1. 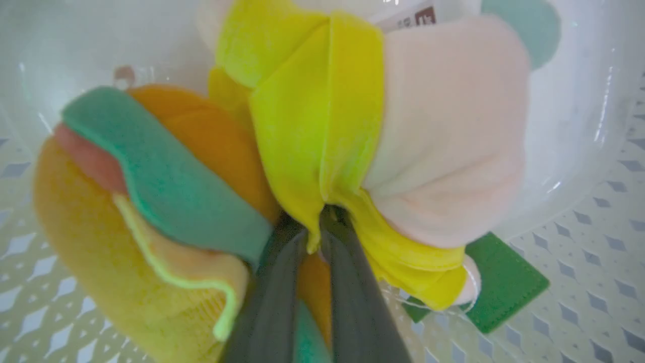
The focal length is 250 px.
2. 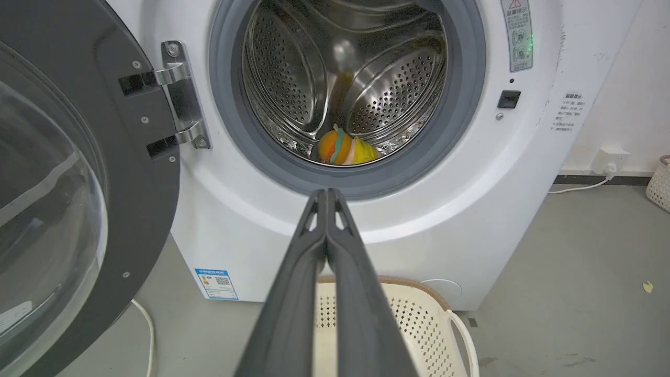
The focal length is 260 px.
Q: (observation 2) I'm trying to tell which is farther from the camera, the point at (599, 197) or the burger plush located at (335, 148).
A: the point at (599, 197)
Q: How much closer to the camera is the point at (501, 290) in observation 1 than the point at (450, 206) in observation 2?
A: 29.7 centimeters
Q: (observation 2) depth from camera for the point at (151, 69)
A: ~27.4 centimeters
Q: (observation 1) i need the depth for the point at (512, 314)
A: ~9.6 centimeters
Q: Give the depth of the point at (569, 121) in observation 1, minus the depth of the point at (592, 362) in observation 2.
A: -36.2 centimeters
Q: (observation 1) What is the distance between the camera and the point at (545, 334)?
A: ~9.1 centimeters
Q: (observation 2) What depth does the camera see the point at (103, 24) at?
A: ~22.5 centimeters
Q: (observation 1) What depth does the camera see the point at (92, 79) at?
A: ~10.9 centimeters
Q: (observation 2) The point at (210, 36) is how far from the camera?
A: ~29.5 centimeters
